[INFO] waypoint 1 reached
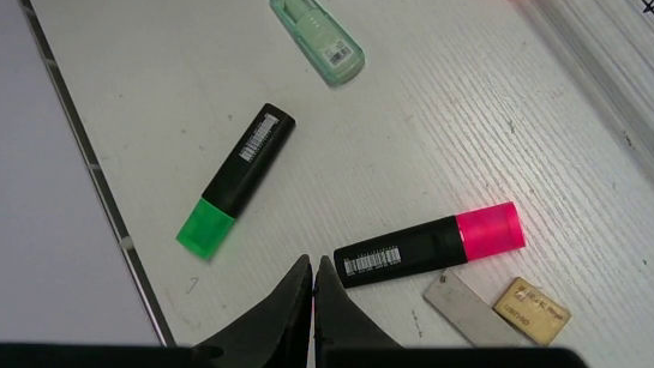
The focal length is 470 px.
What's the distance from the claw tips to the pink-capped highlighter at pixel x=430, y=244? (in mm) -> About 124 mm.
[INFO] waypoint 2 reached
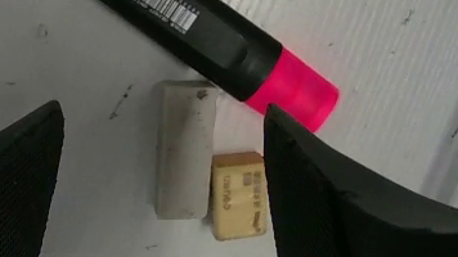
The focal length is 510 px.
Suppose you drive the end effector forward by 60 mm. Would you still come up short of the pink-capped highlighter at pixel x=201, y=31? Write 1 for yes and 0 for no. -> 0
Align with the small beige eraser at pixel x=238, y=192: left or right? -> Right.
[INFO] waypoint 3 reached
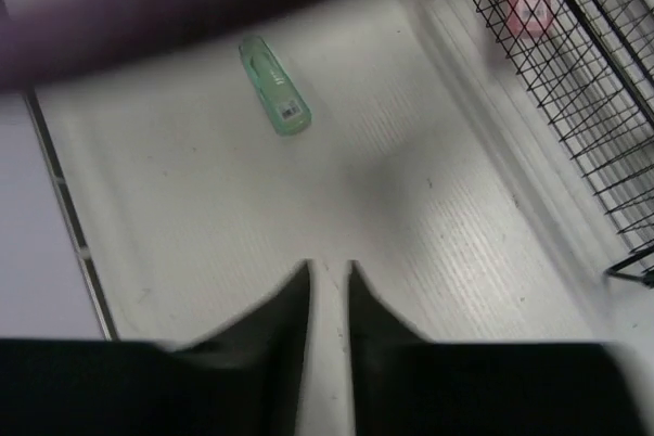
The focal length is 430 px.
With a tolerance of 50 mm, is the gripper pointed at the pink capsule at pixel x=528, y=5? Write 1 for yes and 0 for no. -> 0
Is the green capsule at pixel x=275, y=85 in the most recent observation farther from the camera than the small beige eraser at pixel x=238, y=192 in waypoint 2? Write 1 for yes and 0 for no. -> 1
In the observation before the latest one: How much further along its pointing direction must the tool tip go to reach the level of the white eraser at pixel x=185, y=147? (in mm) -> About 15 mm.
